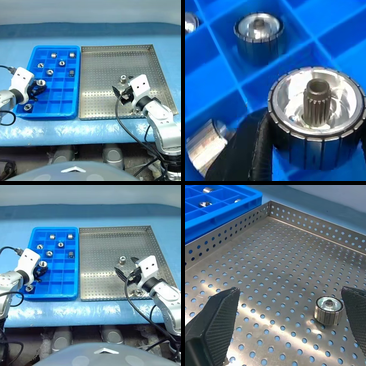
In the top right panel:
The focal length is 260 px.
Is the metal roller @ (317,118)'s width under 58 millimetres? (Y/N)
Y.
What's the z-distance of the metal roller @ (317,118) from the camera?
92 millimetres.
